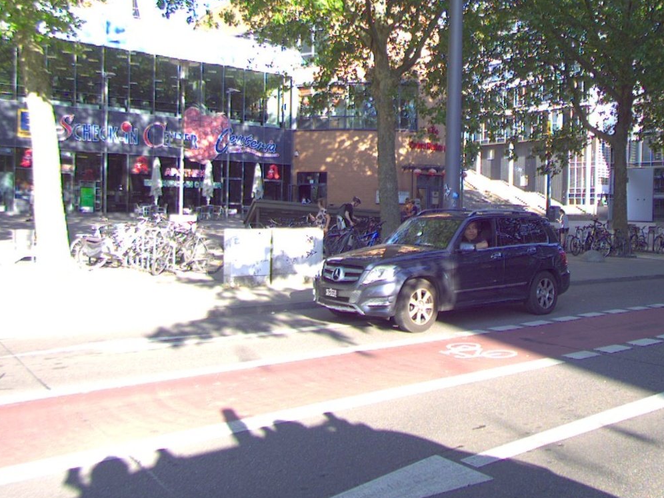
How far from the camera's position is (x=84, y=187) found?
39.8 metres

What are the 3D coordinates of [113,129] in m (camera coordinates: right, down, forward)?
(-12.84, -6.87, 40.21)

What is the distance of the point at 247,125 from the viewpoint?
44.8 m

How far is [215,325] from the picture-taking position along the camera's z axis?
9127 millimetres

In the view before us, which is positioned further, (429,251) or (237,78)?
(237,78)

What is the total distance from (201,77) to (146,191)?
7.87m

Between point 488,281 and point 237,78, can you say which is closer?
point 488,281

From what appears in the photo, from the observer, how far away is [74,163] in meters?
39.3

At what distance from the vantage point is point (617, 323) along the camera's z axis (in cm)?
920

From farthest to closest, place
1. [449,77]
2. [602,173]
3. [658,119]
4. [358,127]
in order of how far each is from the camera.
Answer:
[602,173]
[358,127]
[658,119]
[449,77]

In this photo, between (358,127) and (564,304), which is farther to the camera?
(358,127)

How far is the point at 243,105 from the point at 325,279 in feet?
121

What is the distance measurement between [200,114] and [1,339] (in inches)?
1432

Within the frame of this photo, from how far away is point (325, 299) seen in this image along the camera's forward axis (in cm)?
940

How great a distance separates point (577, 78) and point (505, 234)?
1908 cm

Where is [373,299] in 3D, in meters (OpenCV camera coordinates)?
(0.56, 0.64, 8.71)

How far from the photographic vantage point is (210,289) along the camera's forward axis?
1153cm

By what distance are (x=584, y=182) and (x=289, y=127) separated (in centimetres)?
3888

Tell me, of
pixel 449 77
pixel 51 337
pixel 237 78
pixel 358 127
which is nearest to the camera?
pixel 51 337

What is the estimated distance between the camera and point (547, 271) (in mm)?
10392

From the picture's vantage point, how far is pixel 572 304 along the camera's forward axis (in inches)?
440

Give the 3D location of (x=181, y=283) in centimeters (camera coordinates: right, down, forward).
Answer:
(-267, 58, 1219)

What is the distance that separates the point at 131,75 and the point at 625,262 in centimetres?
3981
